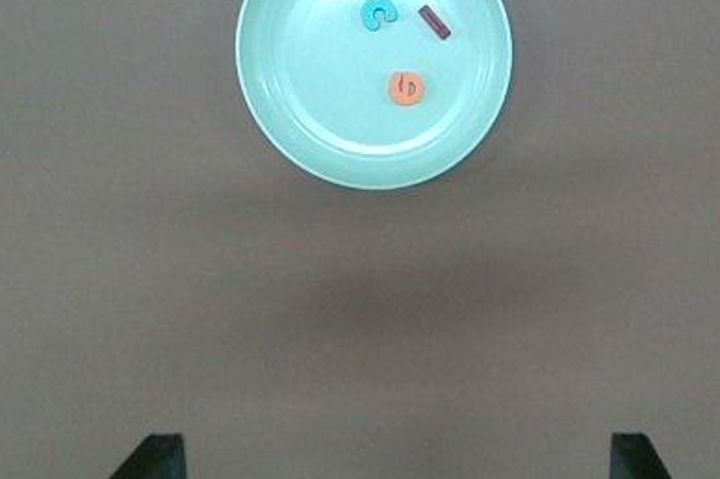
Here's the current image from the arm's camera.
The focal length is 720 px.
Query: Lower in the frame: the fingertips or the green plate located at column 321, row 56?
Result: The fingertips.
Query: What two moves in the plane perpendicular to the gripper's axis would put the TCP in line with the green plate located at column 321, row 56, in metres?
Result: Left 0.081 metres, up 0.118 metres.
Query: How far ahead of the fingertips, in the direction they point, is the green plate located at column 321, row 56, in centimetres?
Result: 37.7 centimetres.
